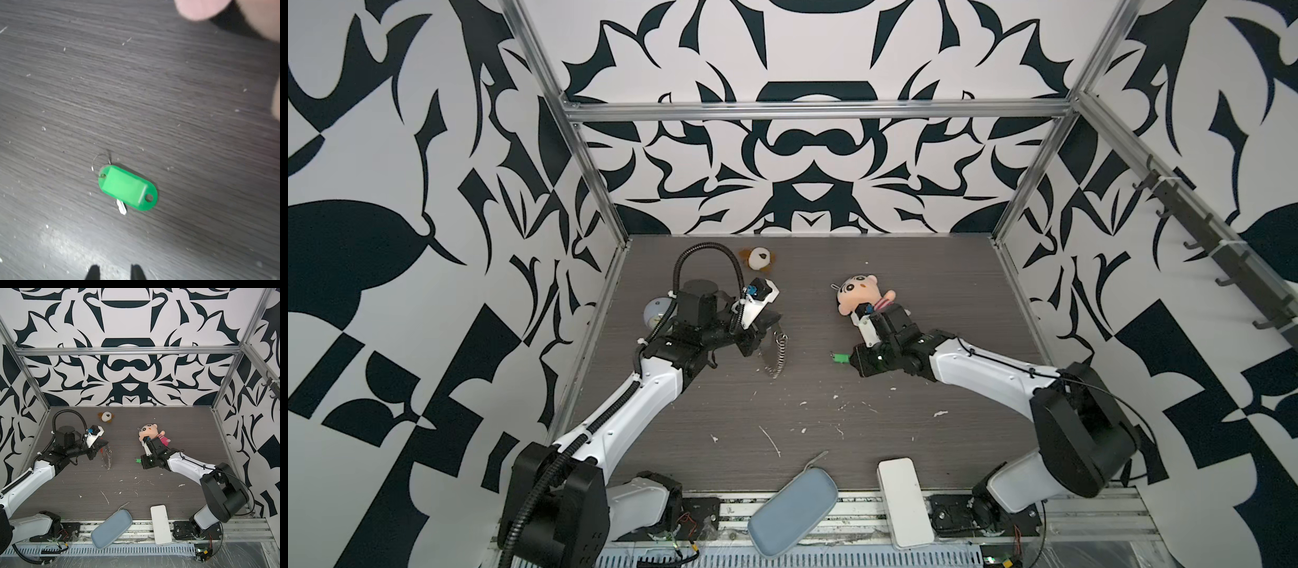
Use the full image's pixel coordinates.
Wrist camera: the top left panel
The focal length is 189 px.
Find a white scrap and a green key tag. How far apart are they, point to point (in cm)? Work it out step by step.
White scrap: pixel (121, 206), depth ≈ 15.3 cm
Green key tag: pixel (127, 188), depth ≈ 14.9 cm
Difference in the image plane ≈ 1.5 cm
Depth difference = 15.3 − 14.9 = 0.4 cm
Total distance = √(difference in the image plane² + depth difference²) = √(1.5² + 0.4²) = 1.6 cm
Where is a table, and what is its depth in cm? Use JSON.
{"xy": [238, 259], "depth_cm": 12.9}
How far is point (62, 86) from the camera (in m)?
0.17
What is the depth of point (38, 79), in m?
0.18
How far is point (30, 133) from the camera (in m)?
0.18
